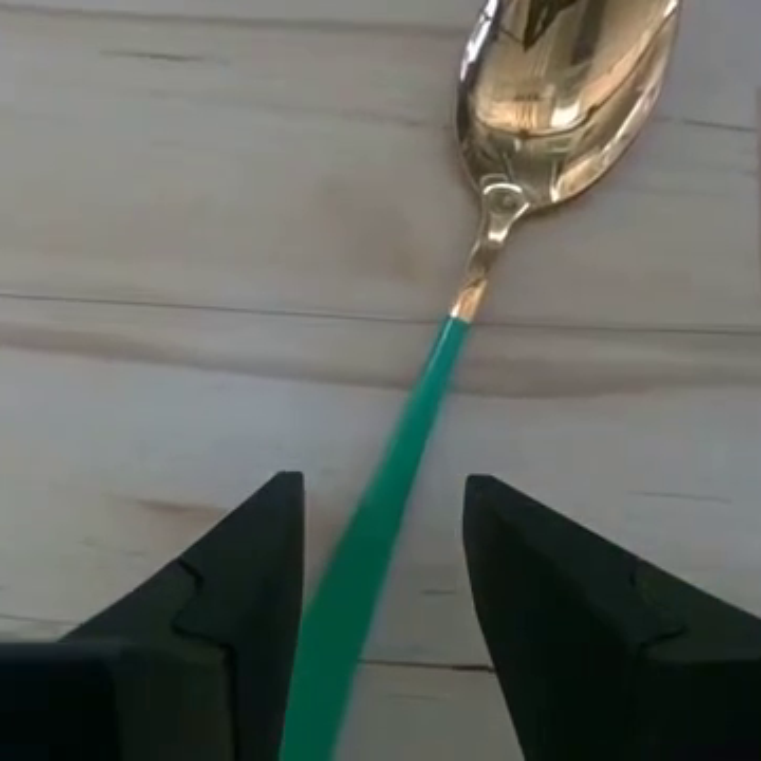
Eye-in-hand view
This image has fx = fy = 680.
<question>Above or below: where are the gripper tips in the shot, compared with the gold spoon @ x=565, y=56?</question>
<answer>Below</answer>
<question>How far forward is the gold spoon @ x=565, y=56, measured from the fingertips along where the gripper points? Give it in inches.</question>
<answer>1.4 inches</answer>
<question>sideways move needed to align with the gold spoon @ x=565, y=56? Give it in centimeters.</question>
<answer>Right by 3.2 centimeters</answer>
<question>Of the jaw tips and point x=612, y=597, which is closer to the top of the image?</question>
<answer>The jaw tips</answer>
